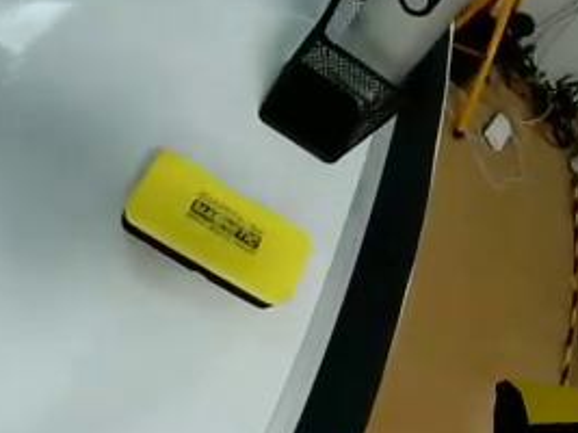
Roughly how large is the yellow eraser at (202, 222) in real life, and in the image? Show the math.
Real size ≈ 11.1 cm
Edges: (139, 184), (299, 280)
Size in pixels = √((299 − 139)² + (280 − 184)²) = 187 px
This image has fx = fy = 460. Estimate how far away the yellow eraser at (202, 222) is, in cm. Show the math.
Depth = focal length × real size ÷ size in pixels = 460 × 11.1 ÷ 187 = 27.3 cm
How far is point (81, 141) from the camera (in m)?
0.28
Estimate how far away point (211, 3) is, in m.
0.37
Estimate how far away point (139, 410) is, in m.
0.23
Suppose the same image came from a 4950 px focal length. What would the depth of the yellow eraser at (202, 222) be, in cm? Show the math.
Depth = focal length × real size ÷ size in pixels = 4950 × 11.1 ÷ 187 = 293.8 cm
